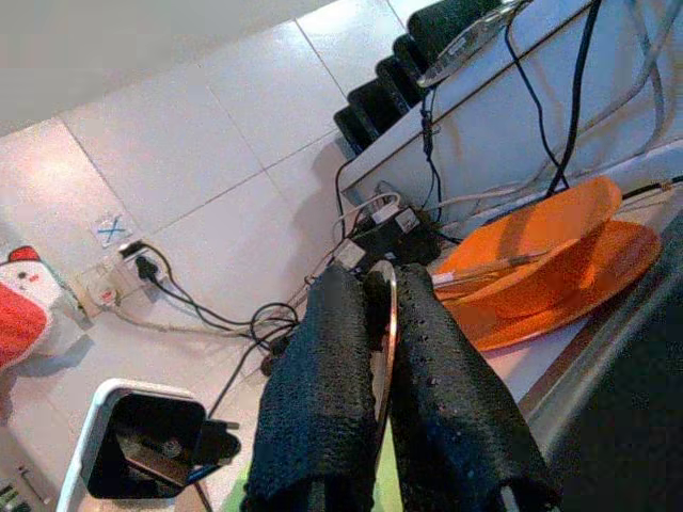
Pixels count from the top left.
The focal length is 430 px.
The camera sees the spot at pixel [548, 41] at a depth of 43.3 cm.
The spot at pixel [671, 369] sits 27.7 cm from the camera.
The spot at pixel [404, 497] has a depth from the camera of 6.4 cm.
